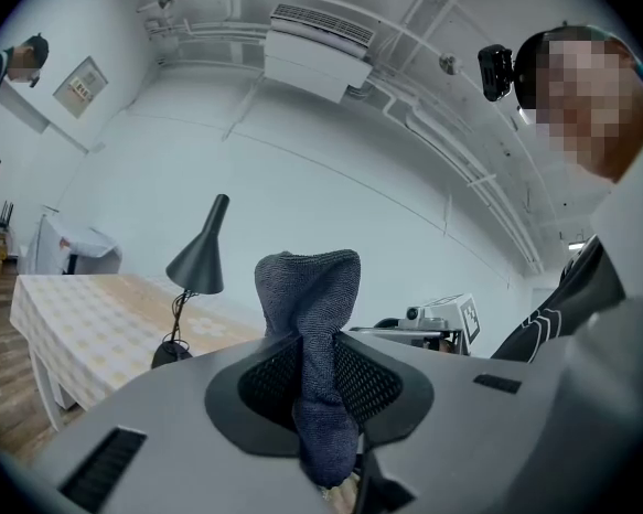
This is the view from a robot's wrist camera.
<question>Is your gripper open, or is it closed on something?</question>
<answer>It is closed on a piece of dark, knitted-looking fabric.</answer>
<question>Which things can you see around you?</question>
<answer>I can see a dark piece of fabric, a black desk lamp, a table with a checked tablecloth, a white machine, ceiling pipes, an air conditioning unit and people wearing head-mounted gear.</answer>
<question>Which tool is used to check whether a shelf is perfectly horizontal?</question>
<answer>A spirit level</answer>
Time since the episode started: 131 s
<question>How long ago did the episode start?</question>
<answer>131 seconds ago</answer>
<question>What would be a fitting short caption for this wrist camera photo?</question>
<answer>Gripper holding up dark fabric in a white room</answer>
<question>The spot at pixel <170, 226> vs the cloth @ <311, 334>: is the first one nearer the camera?</question>
<answer>No.</answer>
